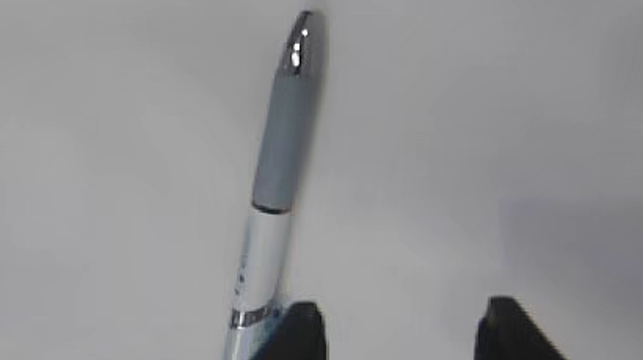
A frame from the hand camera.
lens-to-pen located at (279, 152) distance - 8 in.
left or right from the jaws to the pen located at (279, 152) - Left.
